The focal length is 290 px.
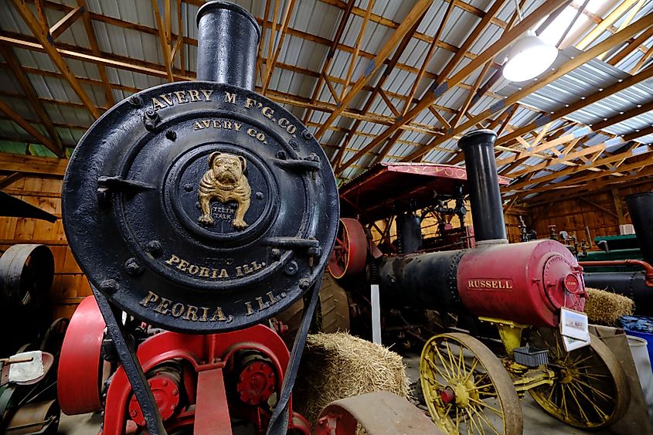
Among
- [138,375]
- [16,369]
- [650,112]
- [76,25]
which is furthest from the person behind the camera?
[650,112]

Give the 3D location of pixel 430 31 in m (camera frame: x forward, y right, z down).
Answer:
(5.51, 1.94, -3.49)

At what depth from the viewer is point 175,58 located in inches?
216

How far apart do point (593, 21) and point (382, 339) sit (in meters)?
6.85

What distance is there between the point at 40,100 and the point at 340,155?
691cm

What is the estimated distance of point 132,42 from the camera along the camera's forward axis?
502 centimetres

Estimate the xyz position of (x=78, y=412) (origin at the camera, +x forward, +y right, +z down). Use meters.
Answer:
(2.07, -1.75, 1.37)

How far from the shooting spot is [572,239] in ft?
19.4

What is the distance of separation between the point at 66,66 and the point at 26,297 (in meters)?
3.35

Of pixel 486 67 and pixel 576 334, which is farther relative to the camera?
pixel 486 67

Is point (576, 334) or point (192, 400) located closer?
point (192, 400)

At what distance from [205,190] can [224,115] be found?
344 mm

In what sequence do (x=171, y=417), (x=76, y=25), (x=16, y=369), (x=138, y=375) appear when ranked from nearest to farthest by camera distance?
(x=138, y=375) → (x=171, y=417) → (x=16, y=369) → (x=76, y=25)

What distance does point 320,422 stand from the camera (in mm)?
1303

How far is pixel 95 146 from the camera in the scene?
1.06m

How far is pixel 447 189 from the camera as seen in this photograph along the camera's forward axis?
4352 millimetres

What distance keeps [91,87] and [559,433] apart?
873cm

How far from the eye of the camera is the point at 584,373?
9.07 feet

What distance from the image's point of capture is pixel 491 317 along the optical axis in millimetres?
2709

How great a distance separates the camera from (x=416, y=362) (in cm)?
432

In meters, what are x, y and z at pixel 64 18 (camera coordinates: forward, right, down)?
(3.93, -3.50, -2.65)

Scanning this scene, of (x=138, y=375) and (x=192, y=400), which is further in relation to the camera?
(x=192, y=400)

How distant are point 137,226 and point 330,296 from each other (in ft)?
10.4
